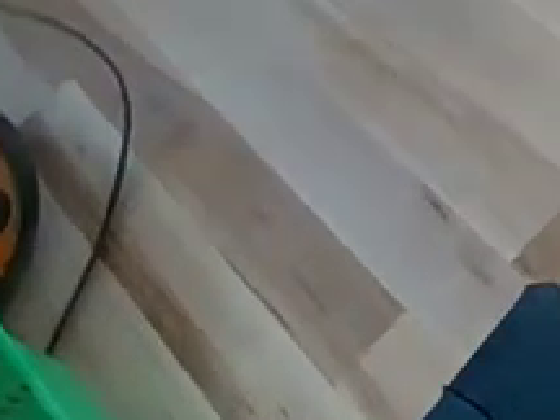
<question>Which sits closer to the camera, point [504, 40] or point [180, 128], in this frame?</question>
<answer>It looks like point [504, 40] is nearer.</answer>
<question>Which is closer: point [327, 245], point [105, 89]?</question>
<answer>Should be point [327, 245].</answer>
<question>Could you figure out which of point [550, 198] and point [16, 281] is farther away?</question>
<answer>The more distant is point [16, 281].</answer>
